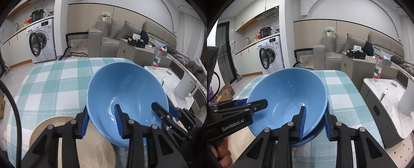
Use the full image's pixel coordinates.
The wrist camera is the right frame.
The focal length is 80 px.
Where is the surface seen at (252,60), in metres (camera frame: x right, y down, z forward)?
(-1.637, -0.760, 1.513)

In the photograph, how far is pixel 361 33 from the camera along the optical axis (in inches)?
53.95

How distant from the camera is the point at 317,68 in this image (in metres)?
1.314

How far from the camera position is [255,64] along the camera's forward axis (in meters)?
1.592

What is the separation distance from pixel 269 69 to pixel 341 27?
1978mm

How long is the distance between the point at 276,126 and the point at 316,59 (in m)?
1.207

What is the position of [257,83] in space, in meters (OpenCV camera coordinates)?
(-0.137, -0.013, 0.158)

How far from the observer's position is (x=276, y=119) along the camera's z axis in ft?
0.551

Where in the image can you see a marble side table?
(390,93)

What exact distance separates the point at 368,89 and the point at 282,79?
0.590 m

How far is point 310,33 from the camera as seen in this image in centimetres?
156.1

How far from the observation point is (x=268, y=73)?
5.287 feet

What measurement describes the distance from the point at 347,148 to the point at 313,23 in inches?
82.65

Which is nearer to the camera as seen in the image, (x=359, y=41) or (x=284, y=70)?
(x=284, y=70)

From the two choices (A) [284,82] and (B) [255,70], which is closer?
(A) [284,82]

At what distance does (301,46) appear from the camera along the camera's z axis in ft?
5.841

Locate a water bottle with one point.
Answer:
(377, 69)

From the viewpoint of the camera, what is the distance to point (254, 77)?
1.678 m
